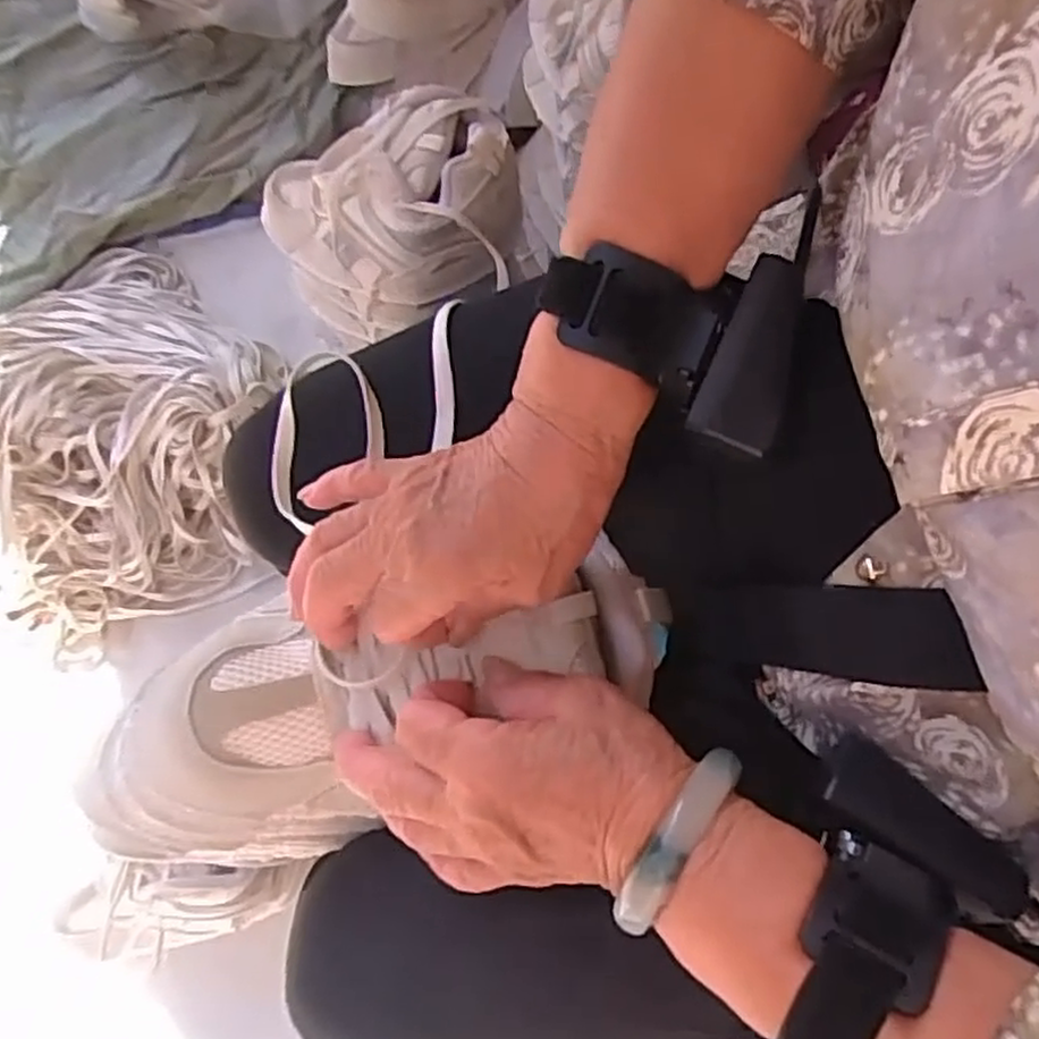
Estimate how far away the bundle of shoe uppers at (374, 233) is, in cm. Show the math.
Endpoints: (271, 241), (509, 137)
Real size ~ 18.6 cm
Size in pixels = sqrt((509 - 271)**2 + (241 - 137)**2) = 260 px
Focal length ~ 810 px
Distance = focal length * real size / size in pixels = 810 * 18.6 / 260 = 57.9 cm
